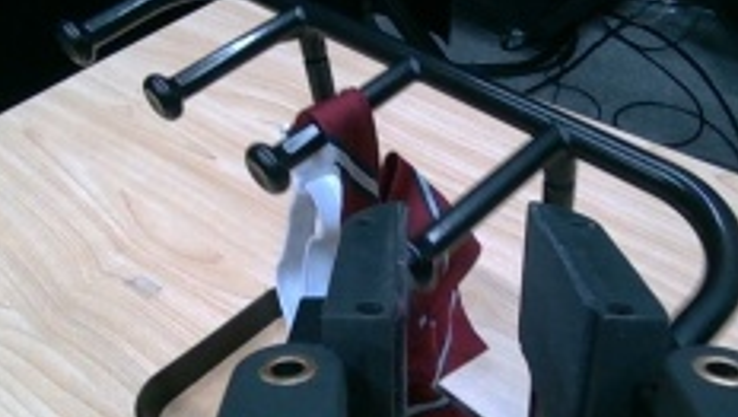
Prompt: Where in the image do you see the rack, and how far from the camera (in cm)?
Response: (628, 160), 14.1 centimeters

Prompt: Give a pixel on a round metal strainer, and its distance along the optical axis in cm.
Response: not in the image

Prompt: depth from camera for the spot at pixel (11, 297)
In cm, please. Number only.
Response: 39.5

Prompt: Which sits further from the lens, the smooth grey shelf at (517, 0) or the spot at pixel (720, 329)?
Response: smooth grey shelf not found

